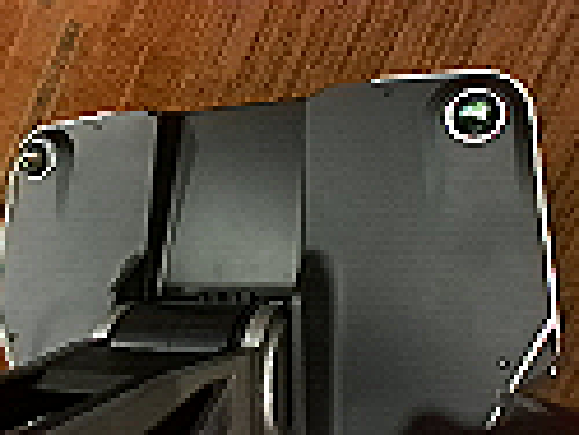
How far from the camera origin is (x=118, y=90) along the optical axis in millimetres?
855

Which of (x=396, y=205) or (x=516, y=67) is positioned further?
(x=516, y=67)

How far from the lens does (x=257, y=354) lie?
12.81 inches

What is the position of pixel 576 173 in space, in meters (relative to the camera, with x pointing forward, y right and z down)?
(0.584, 0.414, -0.064)

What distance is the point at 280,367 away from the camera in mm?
347

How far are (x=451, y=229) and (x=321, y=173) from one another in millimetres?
141

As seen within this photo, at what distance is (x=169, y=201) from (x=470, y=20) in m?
0.533

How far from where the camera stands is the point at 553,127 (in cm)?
60.1

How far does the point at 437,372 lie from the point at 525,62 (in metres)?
0.508

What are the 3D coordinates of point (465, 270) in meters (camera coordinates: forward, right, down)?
(0.382, 0.164, 0.050)

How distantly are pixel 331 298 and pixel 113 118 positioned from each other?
361 millimetres

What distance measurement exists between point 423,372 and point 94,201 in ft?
1.396

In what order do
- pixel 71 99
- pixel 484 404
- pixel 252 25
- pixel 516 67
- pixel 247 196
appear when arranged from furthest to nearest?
1. pixel 71 99
2. pixel 252 25
3. pixel 516 67
4. pixel 247 196
5. pixel 484 404

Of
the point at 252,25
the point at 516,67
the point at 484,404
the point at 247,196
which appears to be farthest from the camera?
the point at 252,25

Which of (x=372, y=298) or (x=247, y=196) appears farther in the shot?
(x=247, y=196)

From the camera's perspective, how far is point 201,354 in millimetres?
319

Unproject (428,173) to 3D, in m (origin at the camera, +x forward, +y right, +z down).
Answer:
(0.400, 0.135, -0.043)

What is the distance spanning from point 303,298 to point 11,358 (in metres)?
0.384

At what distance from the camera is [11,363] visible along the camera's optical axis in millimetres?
527

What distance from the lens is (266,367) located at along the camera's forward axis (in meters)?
0.330

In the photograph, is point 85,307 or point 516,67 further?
point 516,67

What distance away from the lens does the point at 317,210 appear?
1.429 ft

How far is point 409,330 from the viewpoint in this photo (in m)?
0.391
